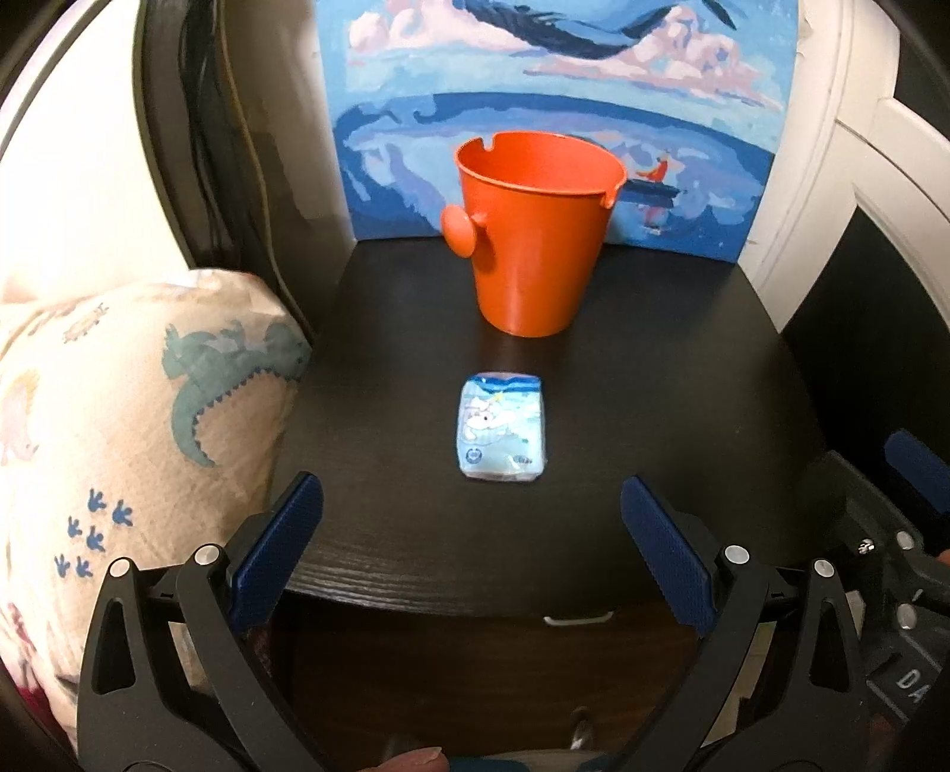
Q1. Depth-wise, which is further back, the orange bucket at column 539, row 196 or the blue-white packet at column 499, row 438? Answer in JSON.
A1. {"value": "blue-white packet"}

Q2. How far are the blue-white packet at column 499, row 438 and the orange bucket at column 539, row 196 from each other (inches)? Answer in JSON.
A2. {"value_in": 6.2}

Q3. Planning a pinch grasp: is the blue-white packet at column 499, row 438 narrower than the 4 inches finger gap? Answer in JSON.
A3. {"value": true}

